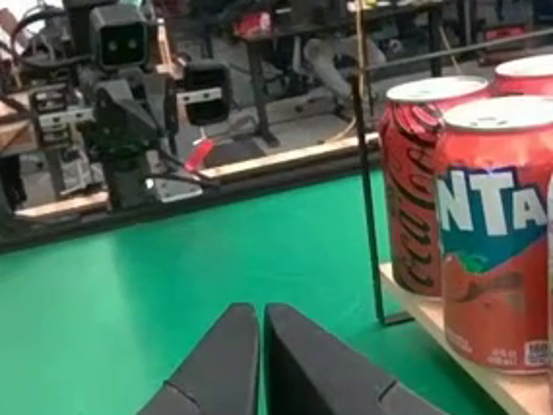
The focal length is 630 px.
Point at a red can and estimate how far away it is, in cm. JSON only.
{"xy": [418, 99], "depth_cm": 33.9}
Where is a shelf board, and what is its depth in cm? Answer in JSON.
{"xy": [517, 390], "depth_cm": 28.4}
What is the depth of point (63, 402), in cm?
46.0
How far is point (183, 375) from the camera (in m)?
0.075
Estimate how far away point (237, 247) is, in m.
0.674
